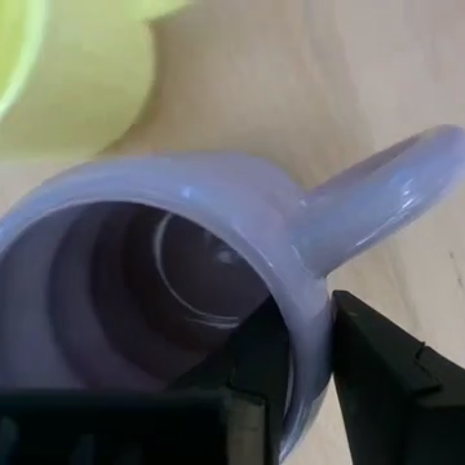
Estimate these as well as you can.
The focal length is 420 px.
The gap between the jaw tips and the lilac mug at x=186, y=234 is about 7 cm.
To center the handle at x=370, y=200 on the tool axis, the gripper moves 1 cm to the right and 3 cm up.
